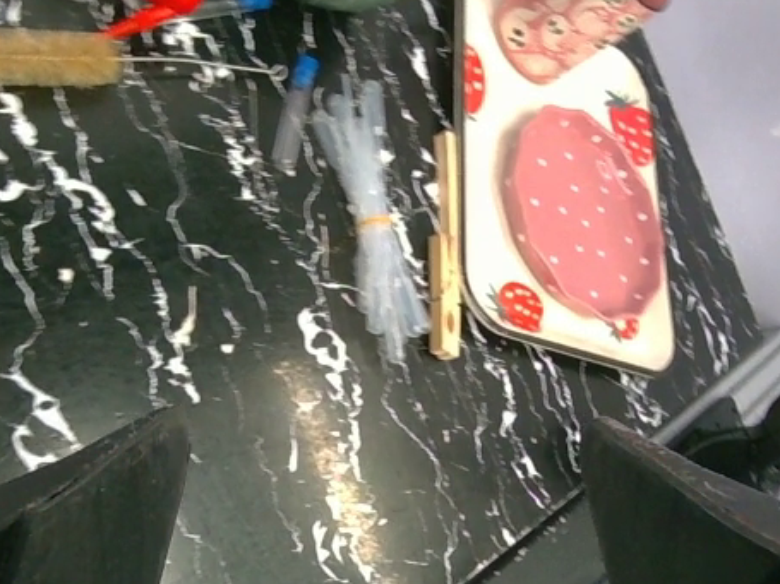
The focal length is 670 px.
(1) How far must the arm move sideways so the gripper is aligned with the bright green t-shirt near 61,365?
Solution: I don't see a bright green t-shirt.
(2) What is the current distance between the fingertips and the banded pipettes?
Solution: Roughly 29.1 cm
